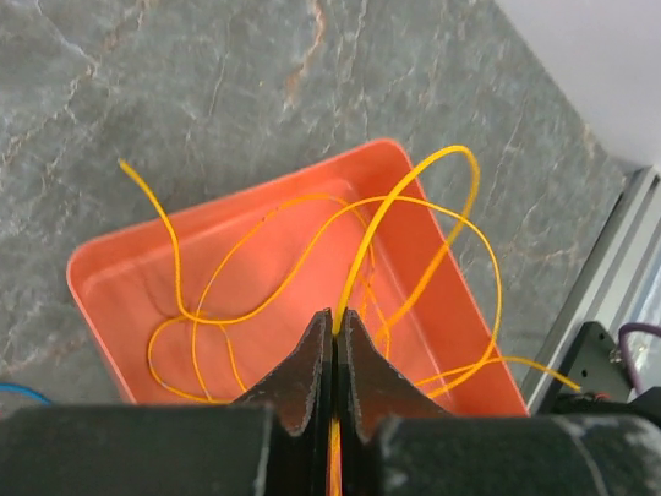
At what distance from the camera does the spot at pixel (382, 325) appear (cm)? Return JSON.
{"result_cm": 30.9}

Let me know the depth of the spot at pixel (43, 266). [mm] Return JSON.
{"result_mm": 235}

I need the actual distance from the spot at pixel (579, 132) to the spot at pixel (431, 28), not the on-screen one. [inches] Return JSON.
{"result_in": 7.2}

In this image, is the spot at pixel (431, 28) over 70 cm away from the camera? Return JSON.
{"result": false}

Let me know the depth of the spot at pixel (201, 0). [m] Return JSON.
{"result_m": 0.304}

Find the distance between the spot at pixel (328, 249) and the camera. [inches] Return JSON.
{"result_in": 12.0}

